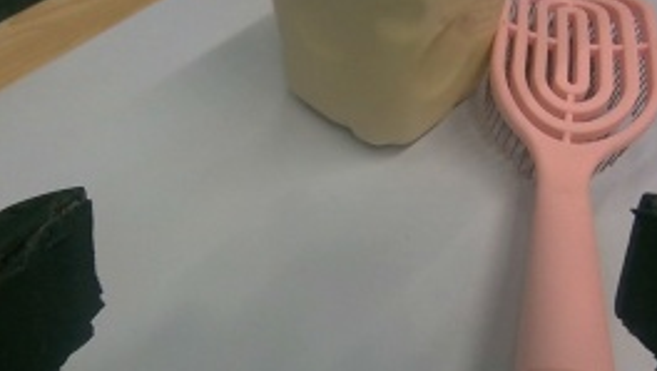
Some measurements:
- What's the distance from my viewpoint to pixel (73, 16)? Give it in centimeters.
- About 37.1cm.
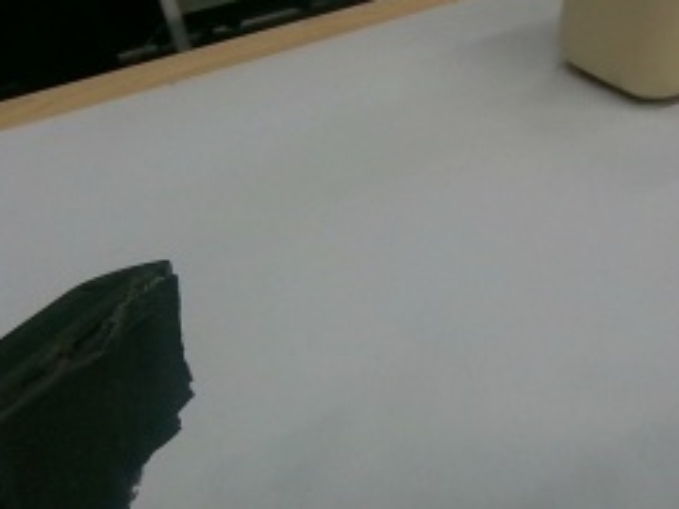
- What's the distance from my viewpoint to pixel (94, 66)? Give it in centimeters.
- About 173.1cm.
